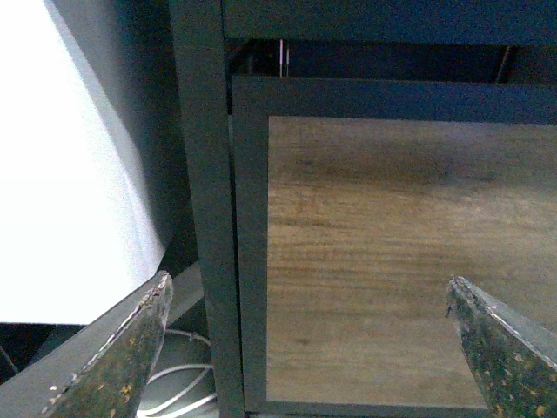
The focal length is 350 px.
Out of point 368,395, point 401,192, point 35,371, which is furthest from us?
point 368,395

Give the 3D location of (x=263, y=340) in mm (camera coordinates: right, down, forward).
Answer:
(-16, 143, 390)

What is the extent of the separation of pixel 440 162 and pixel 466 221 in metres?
0.066

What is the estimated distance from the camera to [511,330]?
0.248 ft

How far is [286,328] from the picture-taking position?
379 millimetres

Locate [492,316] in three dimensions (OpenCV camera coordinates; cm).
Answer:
(5.0, 2.4, 8.1)

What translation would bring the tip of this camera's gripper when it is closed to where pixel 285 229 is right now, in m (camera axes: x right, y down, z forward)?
(-0.003, -0.006, 0.205)

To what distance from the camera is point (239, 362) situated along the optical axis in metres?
0.418

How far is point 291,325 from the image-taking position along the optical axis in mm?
376

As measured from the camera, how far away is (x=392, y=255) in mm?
320

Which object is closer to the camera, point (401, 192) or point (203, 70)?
point (203, 70)

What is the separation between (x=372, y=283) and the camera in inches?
13.38

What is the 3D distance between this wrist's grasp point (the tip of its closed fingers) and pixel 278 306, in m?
0.270

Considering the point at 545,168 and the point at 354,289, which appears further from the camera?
the point at 354,289

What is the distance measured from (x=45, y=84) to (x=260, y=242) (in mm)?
195

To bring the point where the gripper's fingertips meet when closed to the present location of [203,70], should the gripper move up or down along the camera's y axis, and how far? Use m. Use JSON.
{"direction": "up", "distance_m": 0.113}

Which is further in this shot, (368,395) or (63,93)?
(368,395)

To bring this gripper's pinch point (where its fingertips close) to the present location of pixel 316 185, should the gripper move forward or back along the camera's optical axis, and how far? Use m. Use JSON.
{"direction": "forward", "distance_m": 0.181}

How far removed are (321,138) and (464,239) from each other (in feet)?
0.534

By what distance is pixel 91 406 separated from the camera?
0.065 m

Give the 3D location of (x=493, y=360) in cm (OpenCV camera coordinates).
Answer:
(5.1, 3.5, 8.1)

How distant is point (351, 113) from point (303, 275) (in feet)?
0.535

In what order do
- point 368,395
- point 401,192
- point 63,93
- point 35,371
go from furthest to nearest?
point 368,395 > point 401,192 > point 63,93 > point 35,371

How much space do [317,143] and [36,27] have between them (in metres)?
0.190

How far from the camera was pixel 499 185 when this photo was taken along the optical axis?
279 mm

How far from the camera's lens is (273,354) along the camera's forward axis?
1.330 feet

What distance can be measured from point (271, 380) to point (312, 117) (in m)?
0.334
